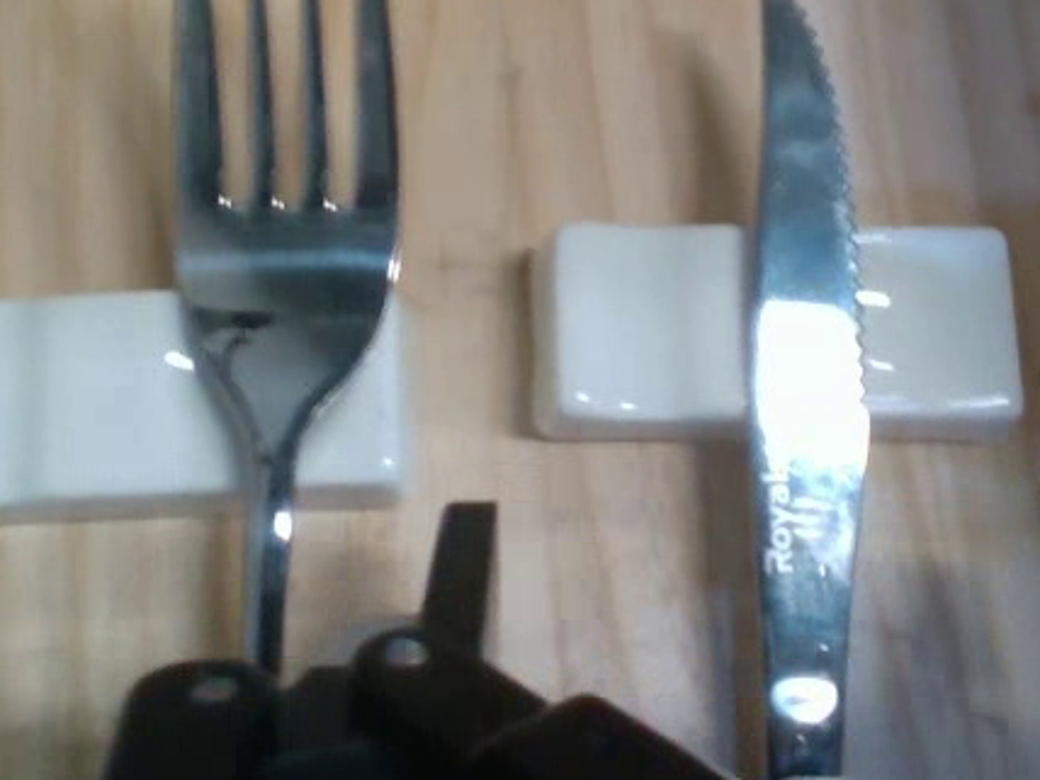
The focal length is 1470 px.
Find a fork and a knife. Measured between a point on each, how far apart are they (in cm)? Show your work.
Fork: at (280, 212), depth: about 21.0 cm
Knife: at (812, 334), depth: about 21.9 cm
Gap in the image plane: about 8.0 cm
Depth gap = 21.9 - 21.0 = 0.9 cm
Straight-line distance = sqrt(gap in the image plane^2 + depth gap^2) = sqrt(8.0^2 + 0.9^2) = 8.1 cm
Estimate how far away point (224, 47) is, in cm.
22.9
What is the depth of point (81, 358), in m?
0.21
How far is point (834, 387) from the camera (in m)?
0.22
